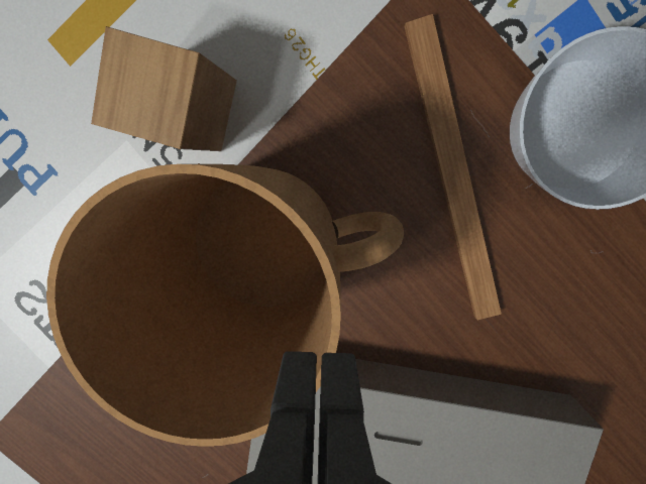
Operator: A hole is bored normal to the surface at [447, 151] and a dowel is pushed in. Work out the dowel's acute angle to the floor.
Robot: 90°
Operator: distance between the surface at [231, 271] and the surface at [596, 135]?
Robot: 22.8 cm
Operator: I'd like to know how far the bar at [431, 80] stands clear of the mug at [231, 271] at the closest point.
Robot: 5.1 cm
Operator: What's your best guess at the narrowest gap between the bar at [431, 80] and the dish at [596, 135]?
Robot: 2.5 cm
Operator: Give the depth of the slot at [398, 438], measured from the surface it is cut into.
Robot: 0.3 cm
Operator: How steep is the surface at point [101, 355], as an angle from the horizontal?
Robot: 90°
